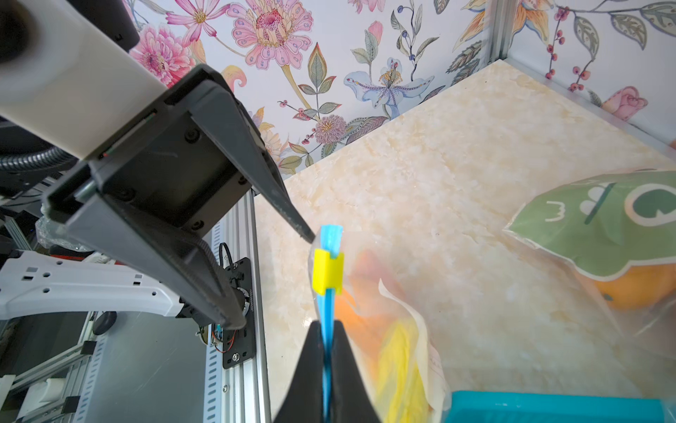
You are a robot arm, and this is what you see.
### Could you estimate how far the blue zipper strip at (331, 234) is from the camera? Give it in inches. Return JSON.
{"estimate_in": 3.8}

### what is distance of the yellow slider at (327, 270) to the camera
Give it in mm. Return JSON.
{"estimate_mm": 91}

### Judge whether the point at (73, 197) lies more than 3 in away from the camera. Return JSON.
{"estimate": true}

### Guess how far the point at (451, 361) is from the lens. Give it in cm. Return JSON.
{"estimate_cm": 32.8}

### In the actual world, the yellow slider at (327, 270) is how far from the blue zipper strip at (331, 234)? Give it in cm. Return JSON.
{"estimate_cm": 1.3}

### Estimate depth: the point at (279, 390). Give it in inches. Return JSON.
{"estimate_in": 15.7}

